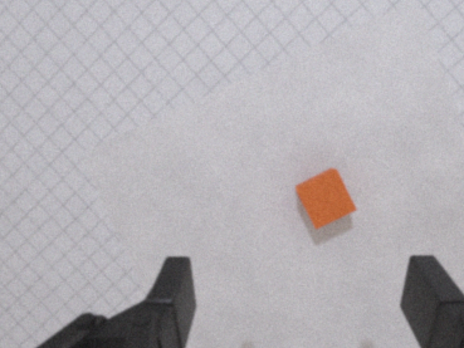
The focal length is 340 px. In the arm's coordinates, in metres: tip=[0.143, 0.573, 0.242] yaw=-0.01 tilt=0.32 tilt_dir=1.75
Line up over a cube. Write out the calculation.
Cube: pixel (325, 197)
Spot straight below the gripper: (293, 209)
Error right in the picture ≈ 0.023 m
Error up in the picture ≈ 0.014 m
Picture right, in the arm's axes = (cos(yaw), sin(yaw)) = (cos(-0.01), sin(-0.01)) = (1.000, -0.010)
Picture up, in the arm's axes = (-sin(yaw), cos(yaw)) = (0.010, 1.000)
Move = error right * picture right + error up * picture up = 0.023 * (1.000, -0.010) + 0.014 * (0.010, 1.000) = (0.023, 0.014) m
Goal = tip + move = (0.143, 0.573) + (0.023, 0.014) = (0.166, 0.587) m
Distance to move = sqrt(0.023^2 + 0.014^2) = 0.027 m
Lined up before the move (within 0.02 m)? 0.027 >= 0.02, so no
